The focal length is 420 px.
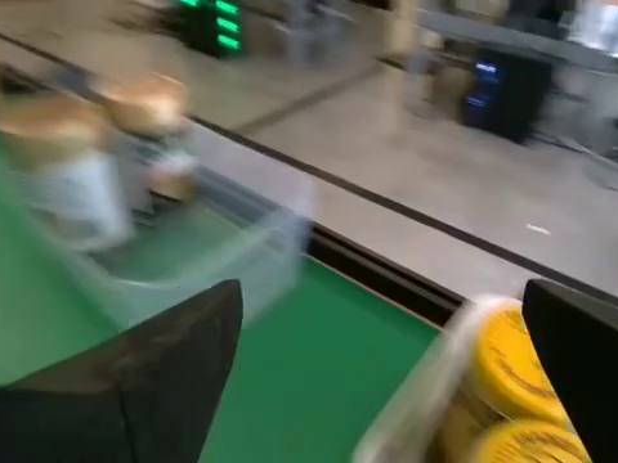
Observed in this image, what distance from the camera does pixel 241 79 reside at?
2906 millimetres

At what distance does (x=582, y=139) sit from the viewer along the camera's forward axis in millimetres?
2430

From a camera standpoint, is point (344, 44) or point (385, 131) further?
point (344, 44)

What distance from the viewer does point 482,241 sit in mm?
1678

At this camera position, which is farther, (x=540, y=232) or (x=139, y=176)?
(x=540, y=232)

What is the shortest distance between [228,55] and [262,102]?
83.0cm

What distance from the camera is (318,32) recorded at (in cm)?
322.7

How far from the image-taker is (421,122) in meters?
2.52

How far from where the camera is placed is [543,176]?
6.888 ft

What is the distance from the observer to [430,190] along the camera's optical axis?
1952 millimetres

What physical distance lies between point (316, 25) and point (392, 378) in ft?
11.11

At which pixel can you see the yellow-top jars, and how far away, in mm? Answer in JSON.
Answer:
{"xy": [509, 373], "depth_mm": 149}

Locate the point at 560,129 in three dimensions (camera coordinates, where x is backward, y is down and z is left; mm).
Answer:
(-2480, -640, -1571)

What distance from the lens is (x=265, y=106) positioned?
8.509 feet

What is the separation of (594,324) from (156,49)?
12.032 feet

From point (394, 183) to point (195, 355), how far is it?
6.462 feet

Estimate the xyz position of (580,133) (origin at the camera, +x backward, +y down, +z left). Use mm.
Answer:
(-2482, -619, -1700)

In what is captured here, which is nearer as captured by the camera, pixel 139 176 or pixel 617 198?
pixel 139 176
